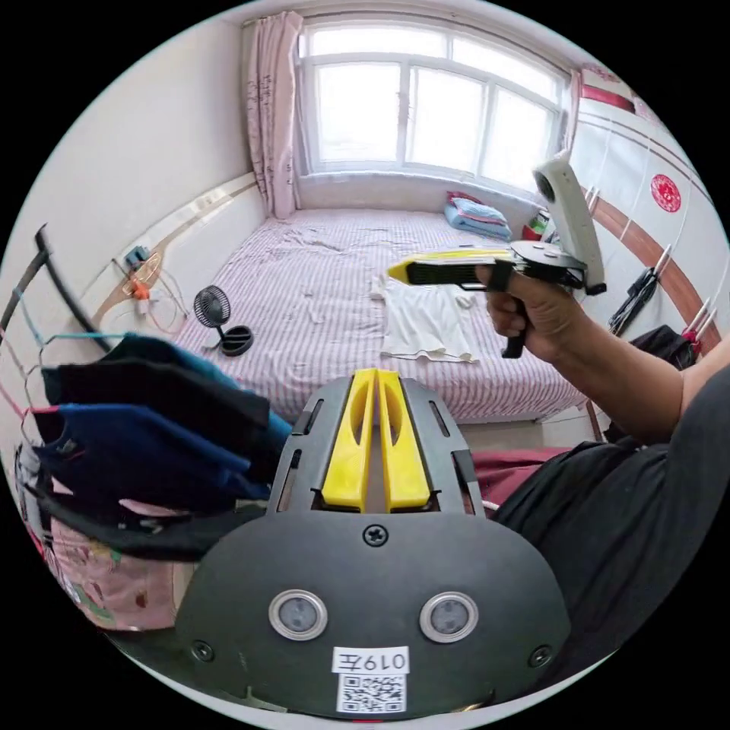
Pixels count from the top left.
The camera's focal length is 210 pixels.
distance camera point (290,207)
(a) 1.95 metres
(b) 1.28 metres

a

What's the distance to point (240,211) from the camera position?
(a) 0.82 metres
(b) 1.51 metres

b

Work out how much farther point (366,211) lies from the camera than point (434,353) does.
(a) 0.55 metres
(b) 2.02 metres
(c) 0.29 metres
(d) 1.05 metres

d

